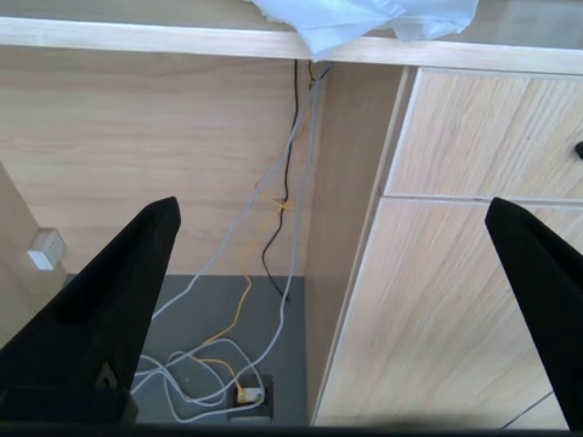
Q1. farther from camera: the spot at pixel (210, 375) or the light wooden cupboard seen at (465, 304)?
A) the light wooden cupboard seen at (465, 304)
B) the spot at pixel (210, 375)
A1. B) the spot at pixel (210, 375)

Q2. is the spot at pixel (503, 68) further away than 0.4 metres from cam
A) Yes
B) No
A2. B) No

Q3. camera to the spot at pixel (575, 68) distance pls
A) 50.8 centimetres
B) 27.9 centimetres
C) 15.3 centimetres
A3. B) 27.9 centimetres

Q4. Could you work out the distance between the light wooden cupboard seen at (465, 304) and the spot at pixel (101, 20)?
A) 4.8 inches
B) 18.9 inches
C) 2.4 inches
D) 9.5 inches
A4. B) 18.9 inches

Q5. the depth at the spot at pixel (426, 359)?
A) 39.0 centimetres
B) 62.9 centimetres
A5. B) 62.9 centimetres

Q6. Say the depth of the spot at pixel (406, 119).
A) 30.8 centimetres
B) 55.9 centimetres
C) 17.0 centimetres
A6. A) 30.8 centimetres

